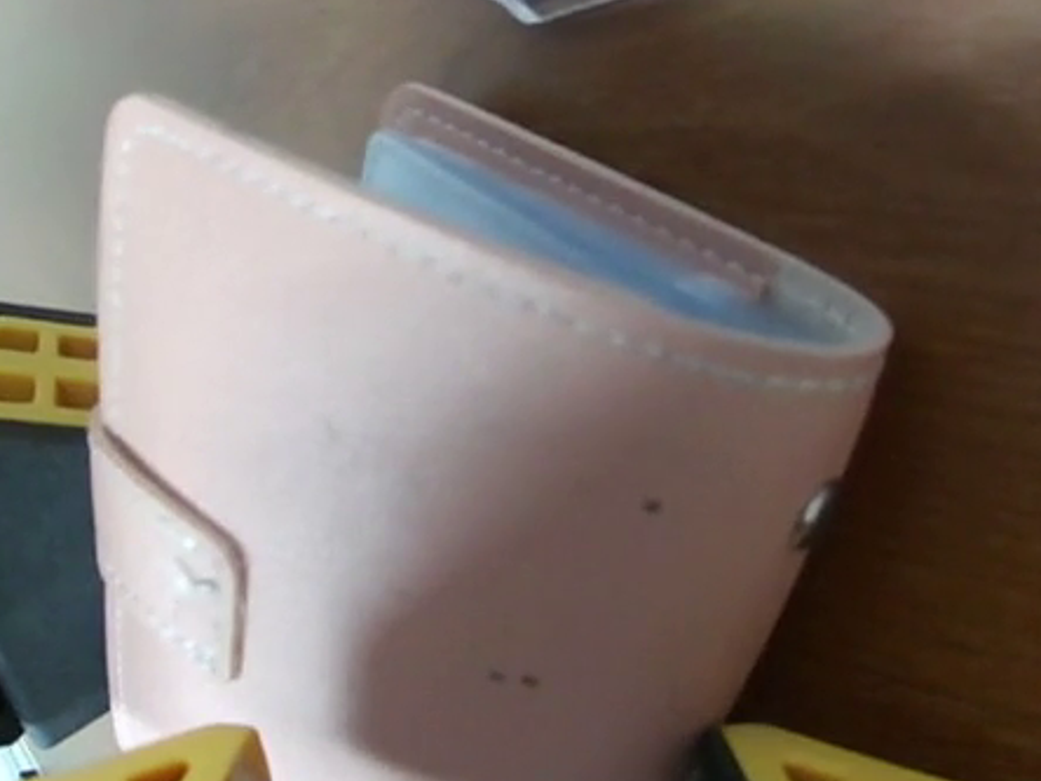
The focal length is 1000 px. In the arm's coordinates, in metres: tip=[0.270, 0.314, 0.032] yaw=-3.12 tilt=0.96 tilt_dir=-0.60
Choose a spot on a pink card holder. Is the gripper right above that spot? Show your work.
Pink card holder: pixel (472, 442)
Where the gripper would land: (537, 744)
Error right in the picture ~ 0.010 m (as if seen from straight overhead; perspective puts the point's pixel left of the landing spot)
Error up in the picture ~ 0.035 m
Picture right, in the arm's axes = (cos(yaw), sin(yaw)) = (cos(-3.12), sin(-3.12)) = (-1.000, -0.022)
Picture up, in the arm's axes = (-sin(yaw), cos(yaw)) = (0.022, -1.000)
Move = error right * picture right + error up * picture up = 0.010 * (-1.000, -0.022) + 0.035 * (0.022, -1.000) = (-0.009, -0.035) m
New position = tip + move = (0.270, 0.314) + (-0.009, -0.035) = (0.261, 0.279) m
Length of the move = sqrt((-0.009)**2 + (-0.035)**2) = 0.036 m
Lined up (within 0.02 m)? 0.036 >= 0.02, so no
